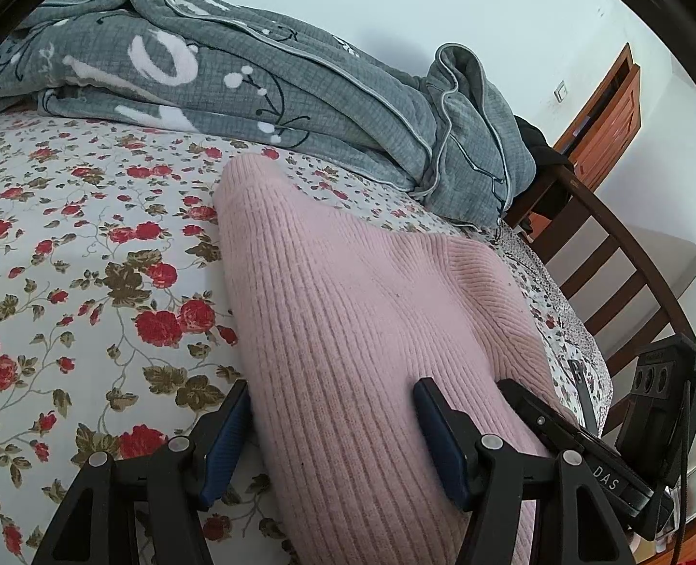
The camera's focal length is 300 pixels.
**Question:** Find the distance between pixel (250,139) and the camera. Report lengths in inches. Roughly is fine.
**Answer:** Roughly 13 in from the viewpoint.

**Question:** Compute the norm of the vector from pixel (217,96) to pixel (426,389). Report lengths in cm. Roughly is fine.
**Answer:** Around 36 cm, point to point.

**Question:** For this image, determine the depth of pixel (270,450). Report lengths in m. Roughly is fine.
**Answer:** It's 0.09 m away.

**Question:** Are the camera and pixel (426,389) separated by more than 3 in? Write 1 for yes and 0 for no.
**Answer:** 1

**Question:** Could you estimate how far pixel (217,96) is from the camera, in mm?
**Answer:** Looks like 274 mm.

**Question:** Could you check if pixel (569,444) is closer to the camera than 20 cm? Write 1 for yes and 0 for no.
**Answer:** 1

